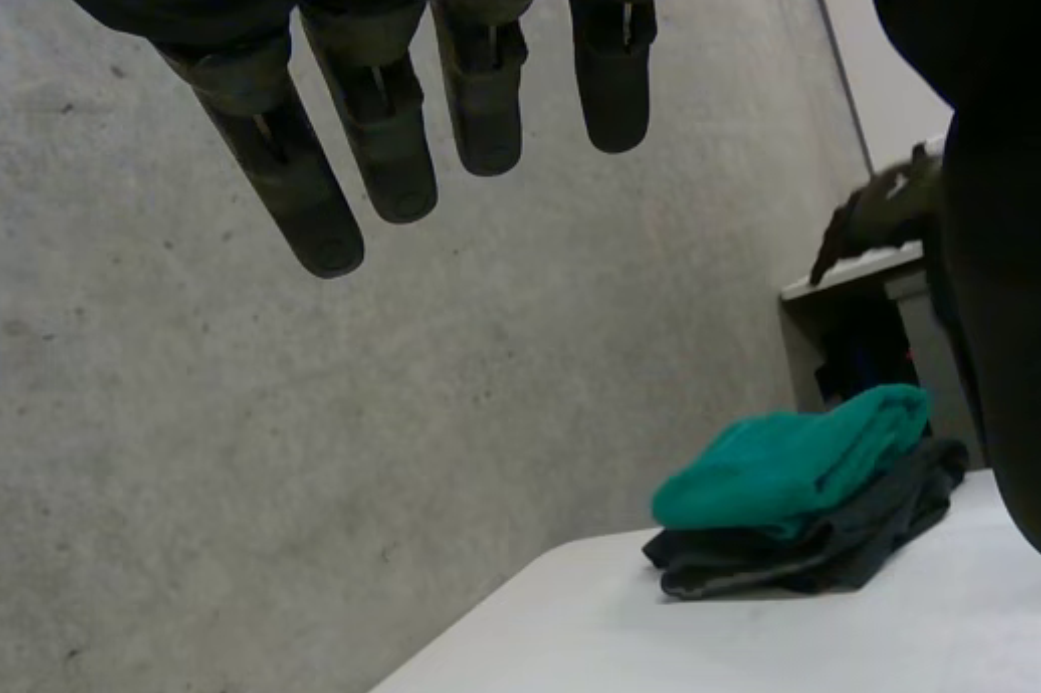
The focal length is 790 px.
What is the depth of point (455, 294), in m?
0.95
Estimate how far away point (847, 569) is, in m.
0.58
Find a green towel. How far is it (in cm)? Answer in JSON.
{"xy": [778, 469], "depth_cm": 61.0}
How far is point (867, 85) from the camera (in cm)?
246.9
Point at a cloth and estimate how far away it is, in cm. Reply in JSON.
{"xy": [845, 543], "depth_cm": 57.2}
